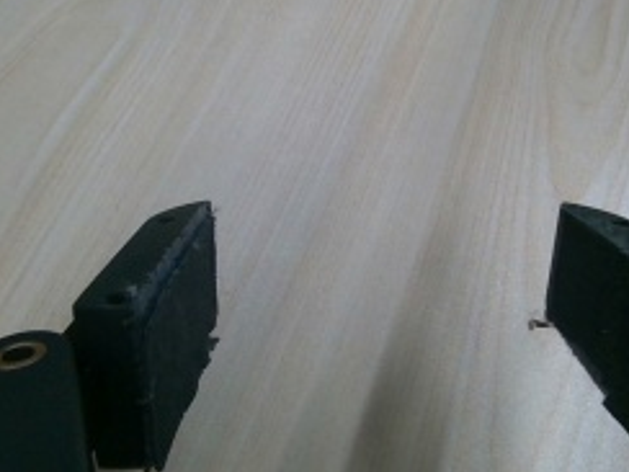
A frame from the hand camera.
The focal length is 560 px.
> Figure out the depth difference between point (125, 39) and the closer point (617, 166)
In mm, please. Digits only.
33
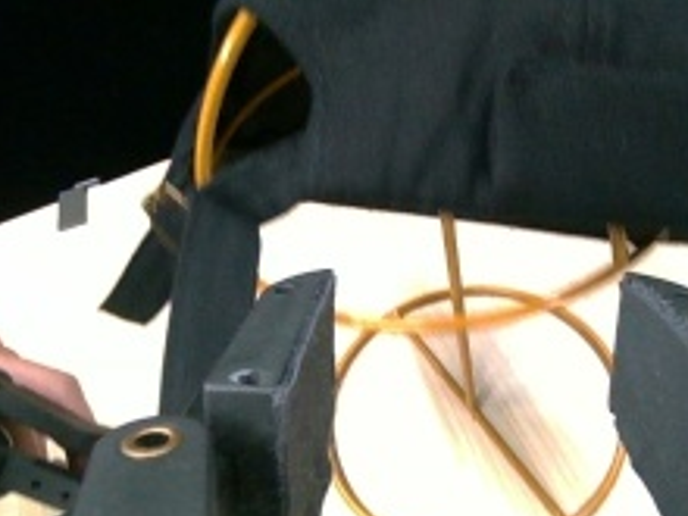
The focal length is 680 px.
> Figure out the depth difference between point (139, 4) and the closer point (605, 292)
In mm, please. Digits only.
716
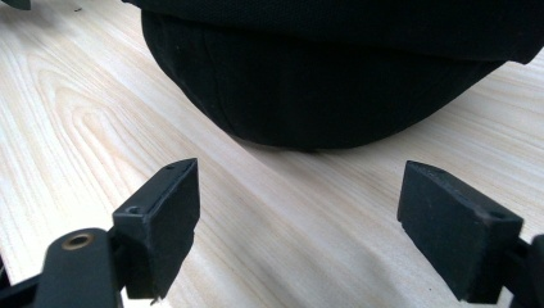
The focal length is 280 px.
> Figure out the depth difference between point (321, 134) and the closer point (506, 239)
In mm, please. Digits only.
68
